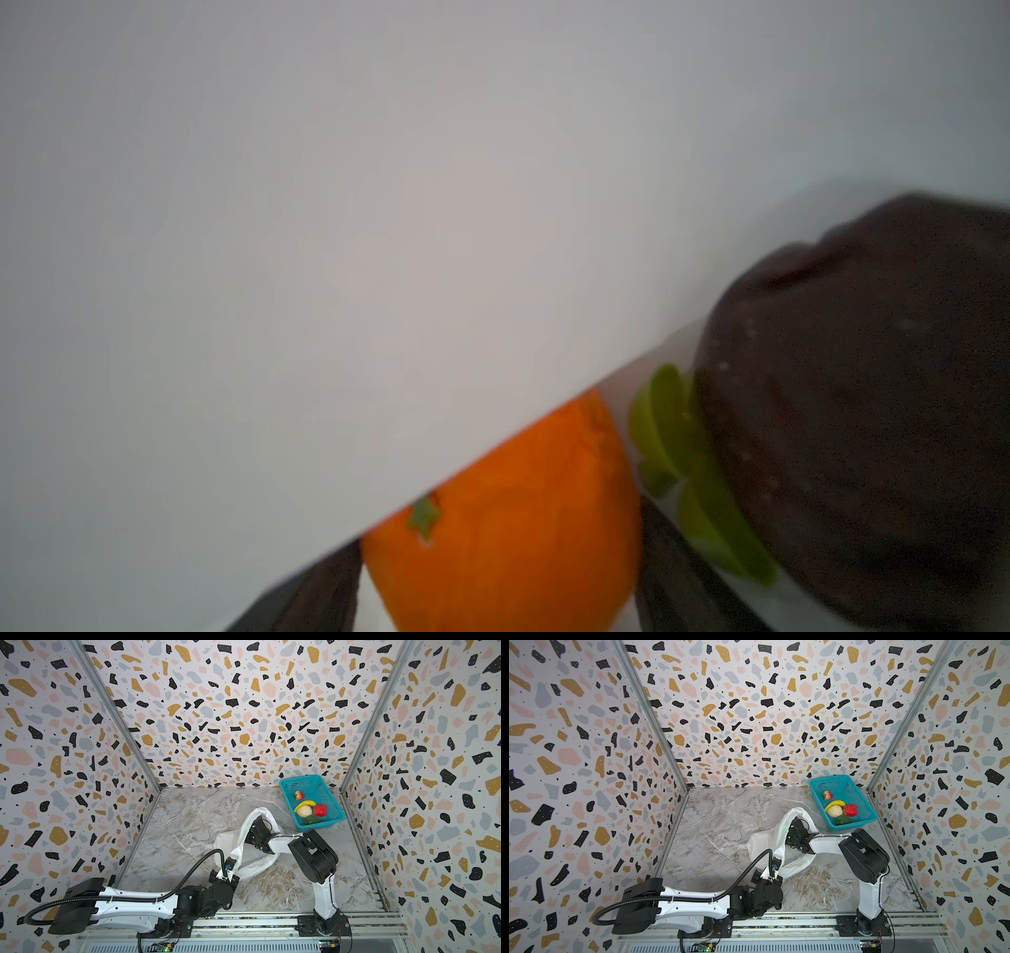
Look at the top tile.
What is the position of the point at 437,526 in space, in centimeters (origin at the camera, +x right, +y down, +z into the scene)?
(-1.2, 4.2, 7.4)

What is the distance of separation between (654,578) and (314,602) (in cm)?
6.6

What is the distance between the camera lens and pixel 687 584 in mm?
65

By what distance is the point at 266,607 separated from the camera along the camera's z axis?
6.1 centimetres

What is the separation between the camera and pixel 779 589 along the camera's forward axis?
8.0 centimetres

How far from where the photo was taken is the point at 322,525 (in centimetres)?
14.9

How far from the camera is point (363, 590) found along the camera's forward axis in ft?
0.40

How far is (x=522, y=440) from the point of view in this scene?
0.07 meters

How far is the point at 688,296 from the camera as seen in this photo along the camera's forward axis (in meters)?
0.10

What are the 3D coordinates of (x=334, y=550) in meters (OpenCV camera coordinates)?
(-0.034, 0.046, 0.073)

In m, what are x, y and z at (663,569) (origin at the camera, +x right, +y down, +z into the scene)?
(0.033, 0.048, 0.070)

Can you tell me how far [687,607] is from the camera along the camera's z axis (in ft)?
0.20

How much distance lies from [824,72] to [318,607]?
0.524 ft

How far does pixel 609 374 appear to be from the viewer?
0.355 feet
